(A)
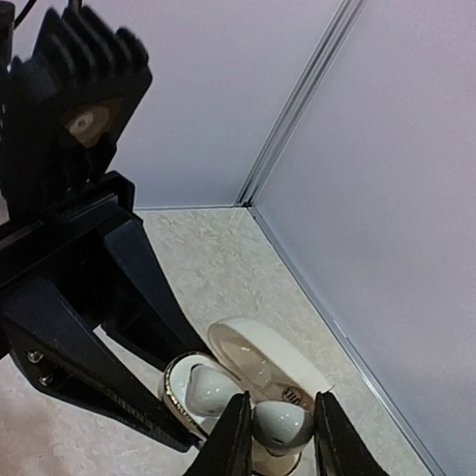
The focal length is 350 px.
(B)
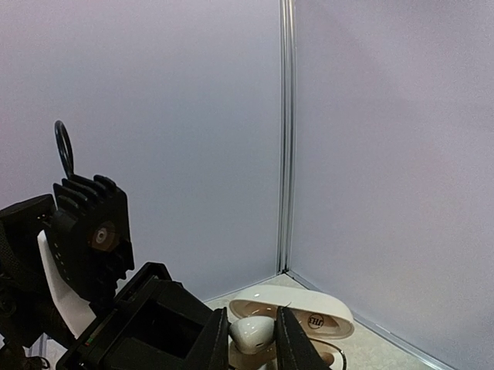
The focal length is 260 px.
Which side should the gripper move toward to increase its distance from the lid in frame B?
Left.
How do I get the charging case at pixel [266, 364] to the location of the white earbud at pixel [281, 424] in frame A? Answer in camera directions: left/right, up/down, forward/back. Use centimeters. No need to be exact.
Right by 0 centimeters, down by 1 centimeter, back by 2 centimeters.
